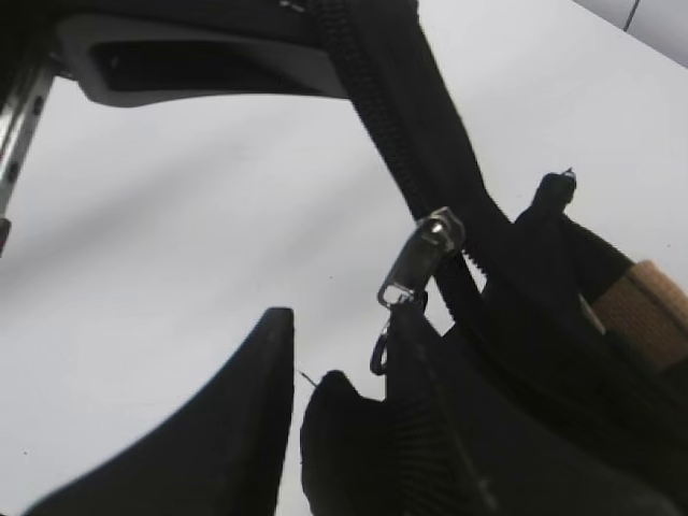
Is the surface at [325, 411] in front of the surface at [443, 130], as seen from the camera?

no

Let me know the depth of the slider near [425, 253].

In this image, the depth of the slider near [425, 253] is roughly 11.5 cm.

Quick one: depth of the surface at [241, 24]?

The camera is separated from the surface at [241, 24] by 10.7 cm.

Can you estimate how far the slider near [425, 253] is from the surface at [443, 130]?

A straight line from the surface at [443, 130] to the slider near [425, 253] would be 2.7 cm long.

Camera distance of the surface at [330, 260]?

Seen from the camera, the surface at [330, 260] lies at a depth of 36.0 cm.

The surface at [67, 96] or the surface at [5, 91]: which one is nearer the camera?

Weighing the surface at [67, 96] against the surface at [5, 91] for camera distance, the nearer is the surface at [5, 91].

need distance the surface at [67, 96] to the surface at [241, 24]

The straight-line distance between the surface at [67, 96] and the surface at [241, 24] is 42.2 cm.

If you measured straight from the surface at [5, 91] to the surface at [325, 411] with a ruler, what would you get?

The segment joining the surface at [5, 91] and the surface at [325, 411] has a length of 9.9 cm.

